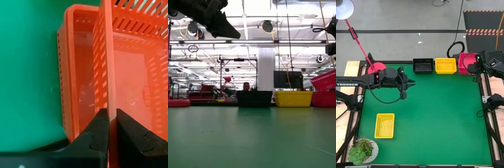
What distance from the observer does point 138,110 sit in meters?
0.177

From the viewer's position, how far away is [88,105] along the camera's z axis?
170mm

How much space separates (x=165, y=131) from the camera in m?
0.181

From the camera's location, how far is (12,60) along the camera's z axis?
0.191 meters

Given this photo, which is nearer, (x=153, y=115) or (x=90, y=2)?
(x=153, y=115)

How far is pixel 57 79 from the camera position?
0.715ft

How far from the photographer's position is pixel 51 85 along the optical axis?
0.707ft

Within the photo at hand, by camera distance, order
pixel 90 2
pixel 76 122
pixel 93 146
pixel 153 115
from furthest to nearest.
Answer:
pixel 90 2
pixel 153 115
pixel 76 122
pixel 93 146

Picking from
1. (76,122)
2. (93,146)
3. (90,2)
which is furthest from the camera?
(90,2)

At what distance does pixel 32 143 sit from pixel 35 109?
42mm

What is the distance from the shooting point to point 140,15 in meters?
0.159

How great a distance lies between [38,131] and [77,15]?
5.49 inches

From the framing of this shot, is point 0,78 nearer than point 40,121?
Yes

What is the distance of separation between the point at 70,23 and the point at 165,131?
0.144 m

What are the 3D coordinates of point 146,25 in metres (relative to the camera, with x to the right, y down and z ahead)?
(0.062, -0.058, 0.172)

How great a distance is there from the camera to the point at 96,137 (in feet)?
0.221

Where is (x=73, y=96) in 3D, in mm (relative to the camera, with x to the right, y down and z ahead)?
(-10, 11, 155)

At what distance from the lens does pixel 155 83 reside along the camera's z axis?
18.6 cm

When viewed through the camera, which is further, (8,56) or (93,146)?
(8,56)

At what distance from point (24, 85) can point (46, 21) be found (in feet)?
0.254

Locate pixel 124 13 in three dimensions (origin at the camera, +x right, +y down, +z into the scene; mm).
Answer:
(36, -63, 156)

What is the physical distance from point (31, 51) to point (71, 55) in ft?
0.217

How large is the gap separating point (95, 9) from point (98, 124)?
0.387ft
